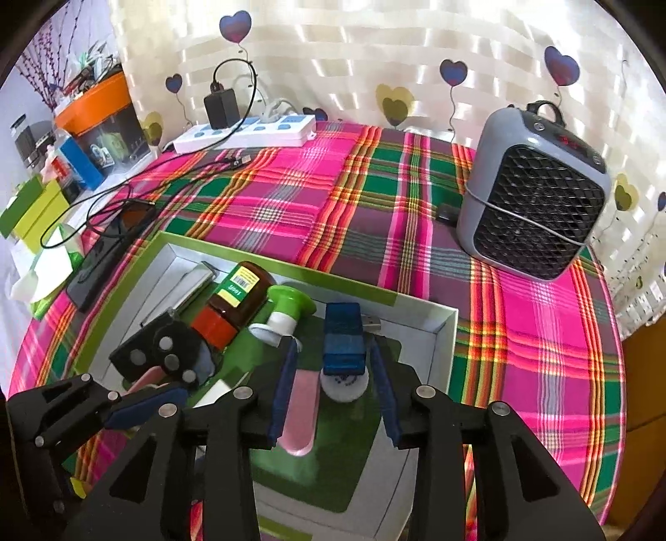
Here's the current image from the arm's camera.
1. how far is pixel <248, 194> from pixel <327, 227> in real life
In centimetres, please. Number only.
10.5
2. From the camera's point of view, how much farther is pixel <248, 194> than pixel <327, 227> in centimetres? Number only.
3.5
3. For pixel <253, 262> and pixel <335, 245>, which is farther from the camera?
pixel <335, 245>
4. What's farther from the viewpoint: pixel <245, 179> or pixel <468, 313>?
pixel <245, 179>
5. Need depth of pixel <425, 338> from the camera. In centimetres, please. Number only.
15.8
